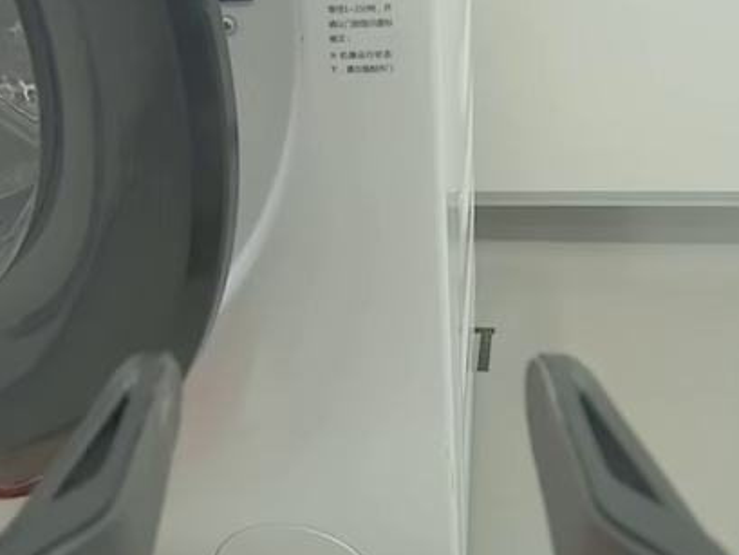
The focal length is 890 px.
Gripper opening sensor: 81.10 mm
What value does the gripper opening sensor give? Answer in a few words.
81.10 mm
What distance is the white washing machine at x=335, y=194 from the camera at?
41.6 centimeters
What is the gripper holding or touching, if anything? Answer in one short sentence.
The gripper isn't holding anything.
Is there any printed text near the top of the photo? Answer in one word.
Yes
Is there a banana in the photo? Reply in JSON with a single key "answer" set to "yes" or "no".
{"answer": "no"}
